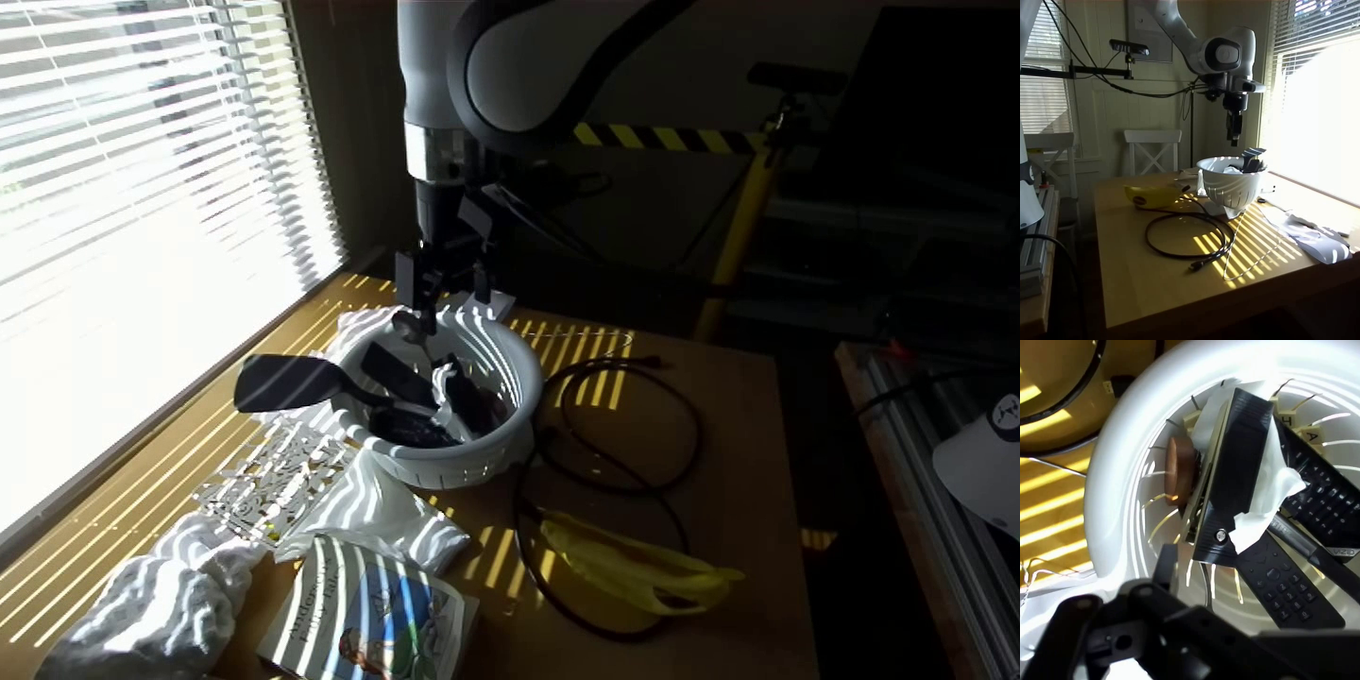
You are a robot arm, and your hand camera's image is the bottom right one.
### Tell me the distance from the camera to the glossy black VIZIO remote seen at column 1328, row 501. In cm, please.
28.3 centimeters

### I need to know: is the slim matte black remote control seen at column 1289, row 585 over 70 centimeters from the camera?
no

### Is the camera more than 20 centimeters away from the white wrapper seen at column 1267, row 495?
yes

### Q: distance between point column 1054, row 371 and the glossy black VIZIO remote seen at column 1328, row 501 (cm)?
28.7 centimeters

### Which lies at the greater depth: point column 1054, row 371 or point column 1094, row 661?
point column 1054, row 371

